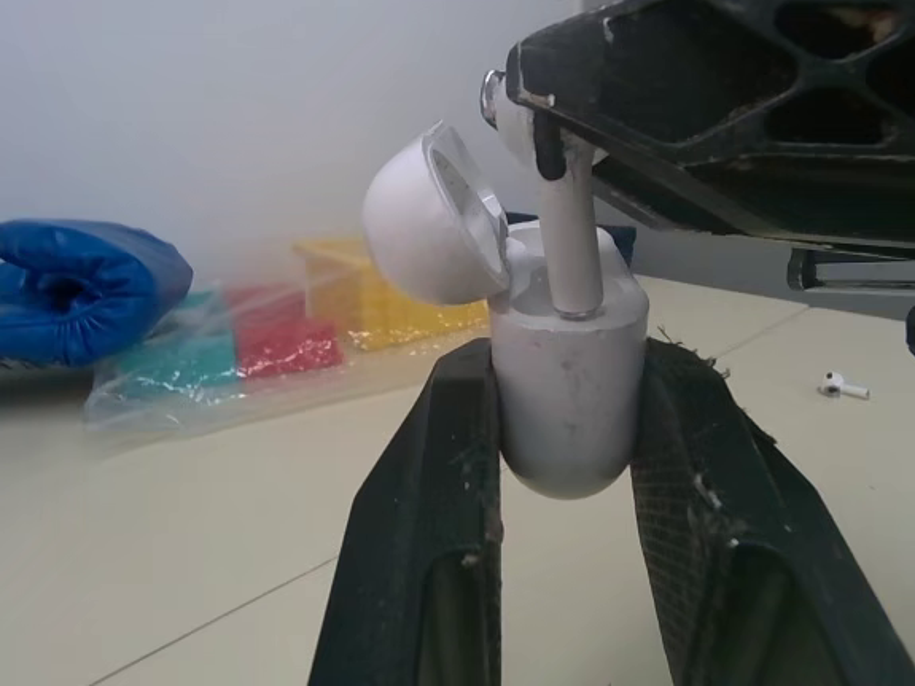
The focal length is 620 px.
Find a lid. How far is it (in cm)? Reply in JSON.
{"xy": [422, 217], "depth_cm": 6.8}
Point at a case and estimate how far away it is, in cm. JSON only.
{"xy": [570, 414], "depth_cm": 7.7}
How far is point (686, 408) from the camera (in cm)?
7.1
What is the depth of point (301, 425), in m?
0.347
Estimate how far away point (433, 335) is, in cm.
50.9
